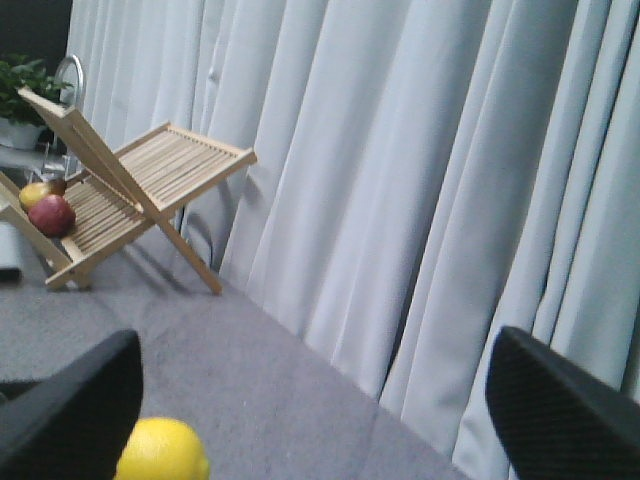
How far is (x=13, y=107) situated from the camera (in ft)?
6.191

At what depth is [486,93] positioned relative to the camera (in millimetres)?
595

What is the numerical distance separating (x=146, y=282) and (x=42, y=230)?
19.8 cm

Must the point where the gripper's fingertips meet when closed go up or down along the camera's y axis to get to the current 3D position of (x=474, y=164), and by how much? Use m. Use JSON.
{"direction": "up", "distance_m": 0.111}

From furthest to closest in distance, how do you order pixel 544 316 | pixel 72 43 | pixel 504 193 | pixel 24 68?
1. pixel 72 43
2. pixel 24 68
3. pixel 504 193
4. pixel 544 316

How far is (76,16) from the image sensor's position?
7.524ft

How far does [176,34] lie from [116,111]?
0.514m

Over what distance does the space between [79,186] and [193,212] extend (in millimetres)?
253

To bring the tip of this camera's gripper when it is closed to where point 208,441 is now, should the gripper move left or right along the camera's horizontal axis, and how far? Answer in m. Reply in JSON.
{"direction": "left", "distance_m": 0.119}

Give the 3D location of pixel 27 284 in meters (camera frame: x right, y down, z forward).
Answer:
(-0.457, 0.085, 0.763)

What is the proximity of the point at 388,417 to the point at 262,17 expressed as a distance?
801 millimetres

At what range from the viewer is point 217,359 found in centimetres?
68.5

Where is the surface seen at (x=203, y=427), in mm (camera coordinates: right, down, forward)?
(-128, 211, 525)

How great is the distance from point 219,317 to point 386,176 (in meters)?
0.375

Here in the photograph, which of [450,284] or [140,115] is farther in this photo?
[140,115]

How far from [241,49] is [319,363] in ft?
2.245

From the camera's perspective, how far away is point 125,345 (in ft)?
0.334

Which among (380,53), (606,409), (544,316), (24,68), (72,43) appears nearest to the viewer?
(606,409)

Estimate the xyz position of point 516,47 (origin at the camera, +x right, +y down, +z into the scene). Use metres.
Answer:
(0.226, -0.213, 0.579)

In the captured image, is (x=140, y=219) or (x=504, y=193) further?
(x=140, y=219)

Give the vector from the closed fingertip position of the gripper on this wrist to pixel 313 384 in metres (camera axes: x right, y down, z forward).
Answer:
(-0.015, 0.187, 0.576)

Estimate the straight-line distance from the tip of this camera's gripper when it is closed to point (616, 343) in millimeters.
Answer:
486

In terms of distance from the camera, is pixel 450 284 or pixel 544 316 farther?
pixel 450 284

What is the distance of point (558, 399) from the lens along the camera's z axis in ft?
0.281

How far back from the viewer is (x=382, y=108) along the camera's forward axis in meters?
0.795

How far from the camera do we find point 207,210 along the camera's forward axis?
42.95 inches

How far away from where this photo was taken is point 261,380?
66.2 cm
